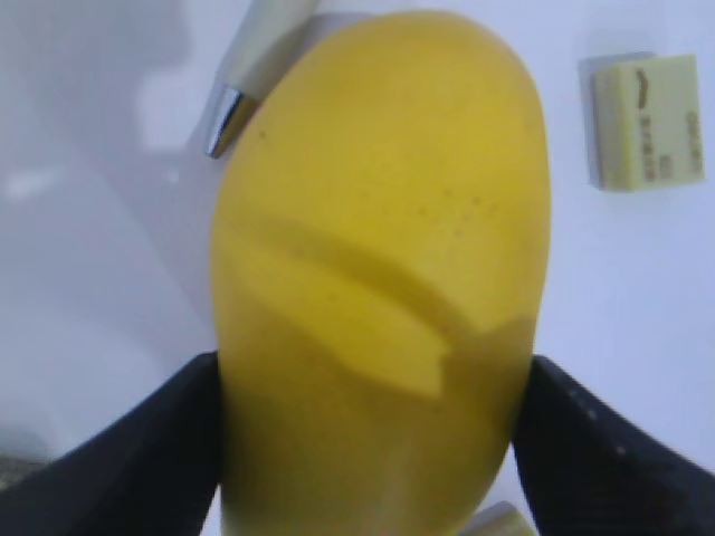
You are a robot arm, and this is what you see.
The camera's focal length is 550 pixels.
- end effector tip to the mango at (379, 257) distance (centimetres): 5.0
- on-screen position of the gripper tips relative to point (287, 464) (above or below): above
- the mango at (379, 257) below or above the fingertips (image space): above
